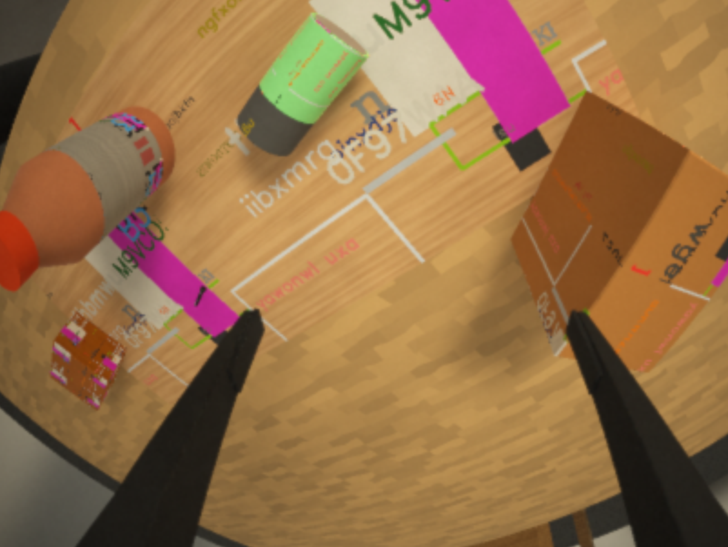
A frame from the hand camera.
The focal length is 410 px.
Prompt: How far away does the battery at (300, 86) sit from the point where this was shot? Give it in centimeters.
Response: roughly 15.9 cm

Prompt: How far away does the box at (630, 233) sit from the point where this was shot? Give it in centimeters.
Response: roughly 12.3 cm

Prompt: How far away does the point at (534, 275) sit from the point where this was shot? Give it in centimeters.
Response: roughly 18.9 cm

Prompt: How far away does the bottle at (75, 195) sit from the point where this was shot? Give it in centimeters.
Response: roughly 14.2 cm

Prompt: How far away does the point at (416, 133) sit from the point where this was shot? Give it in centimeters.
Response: roughly 19.8 cm

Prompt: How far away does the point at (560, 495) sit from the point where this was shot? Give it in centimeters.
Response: roughly 44.7 cm

